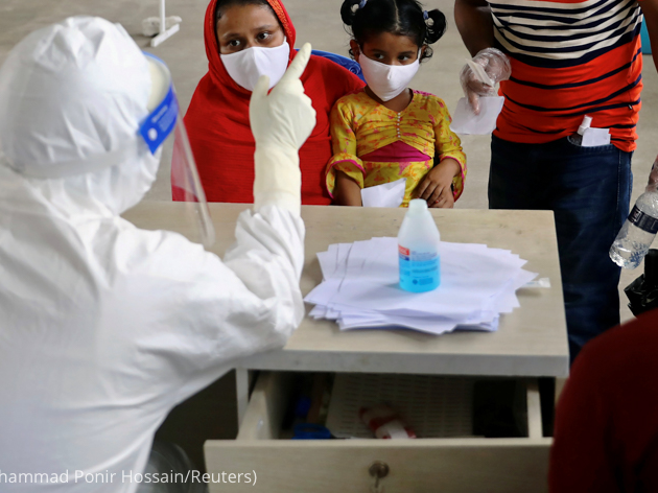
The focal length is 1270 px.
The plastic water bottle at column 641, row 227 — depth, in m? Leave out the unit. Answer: 2.10
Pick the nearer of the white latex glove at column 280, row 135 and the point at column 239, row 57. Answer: white latex glove at column 280, row 135
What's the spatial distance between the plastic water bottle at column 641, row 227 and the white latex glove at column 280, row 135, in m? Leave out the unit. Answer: 0.67
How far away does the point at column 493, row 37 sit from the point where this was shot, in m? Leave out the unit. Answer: 2.28
